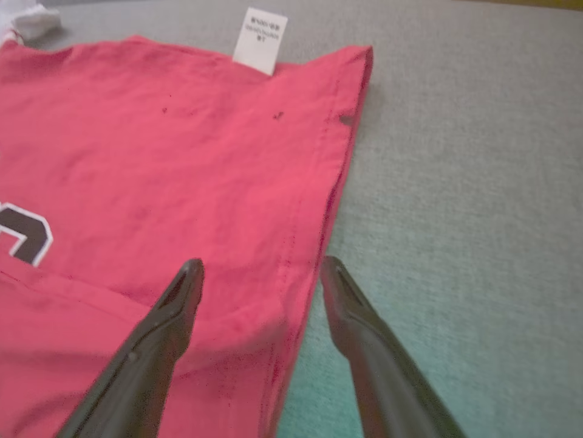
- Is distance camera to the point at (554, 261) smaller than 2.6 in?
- No
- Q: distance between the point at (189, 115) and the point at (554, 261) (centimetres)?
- 19.8 cm
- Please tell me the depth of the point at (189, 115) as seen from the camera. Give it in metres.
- 0.179 m
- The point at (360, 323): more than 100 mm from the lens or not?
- No
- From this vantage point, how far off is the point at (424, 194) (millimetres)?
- 156 mm
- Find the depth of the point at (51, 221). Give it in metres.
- 0.150 m
